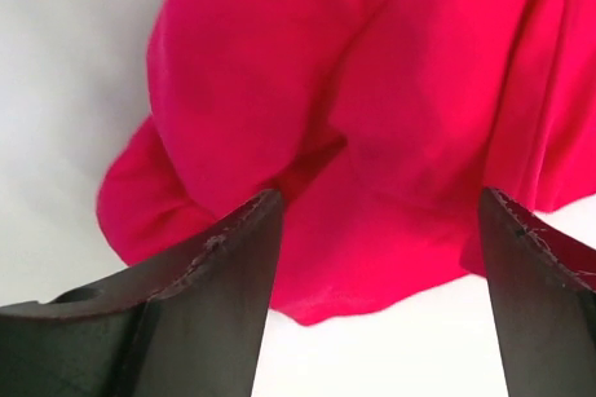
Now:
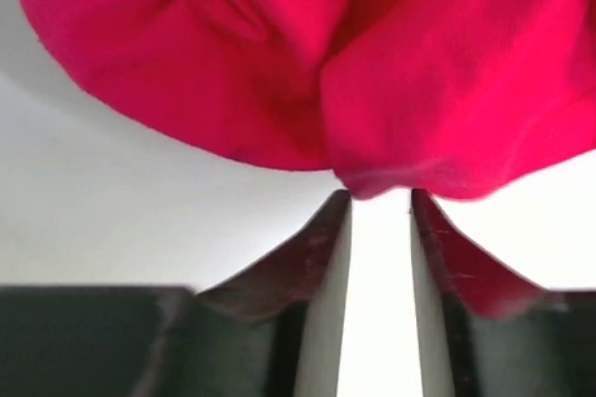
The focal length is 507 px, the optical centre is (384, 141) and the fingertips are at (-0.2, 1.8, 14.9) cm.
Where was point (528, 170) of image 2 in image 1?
[409, 293]
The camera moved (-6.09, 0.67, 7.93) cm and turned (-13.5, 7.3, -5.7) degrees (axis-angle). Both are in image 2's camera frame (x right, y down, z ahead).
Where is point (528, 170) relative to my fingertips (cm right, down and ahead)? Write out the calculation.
Same point in image 1: (409, 293)
Lens distortion: small
Without the rotation = (409, 293) rotated by (13.5, -7.3, 5.7) degrees = (336, 168)
Parallax in x = 336 - 528 = -192 px
Pixels from centre = 336 - 384 = -48 px
Depth = (focal length × move right - pixels from centre × move ahead) / parallax = (507 × (-6.09) - (-48) × 7.93) / (-192) = (-3087.63 - (-380.64)) / (-192) = -2706.99 / (-192) = 14.1 cm
Right of the camera = (x - centre x) × depth / focal length = (528 - 384) × 14.1 / 507 = 4.0 cm
Down from the camera = (y - centre y) × depth / focal length = (170 - 141) × 14.1 / 507 = 0.8 cm
From the fingertips = (right, down, depth) - fingertips = (4.0, 0.8, 14.1) - (-0.2, 1.8, 14.9) = (4.2, -1.0, -0.8) cm
Would the fingertips close on that exact spot? maybe
